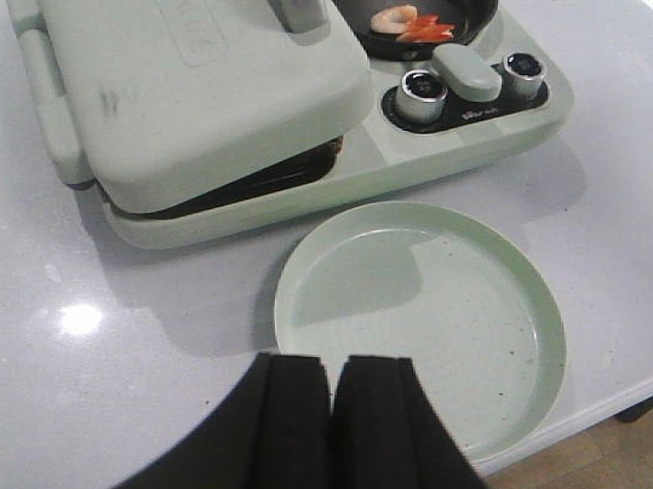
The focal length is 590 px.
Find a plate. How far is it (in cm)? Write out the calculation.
Position in the image: (395, 278)
Edges: (298, 246), (559, 387)
Apparent size = √((559 - 298)² + (387 - 246)²) = 297 px
True size ≈ 18.5 cm
Distance from the camera = focal length × true size / apparent size = 590 × 18.5 / 297 = 36.8 cm
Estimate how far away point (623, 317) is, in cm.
41.3
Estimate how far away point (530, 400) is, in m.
0.365
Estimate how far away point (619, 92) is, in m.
0.547
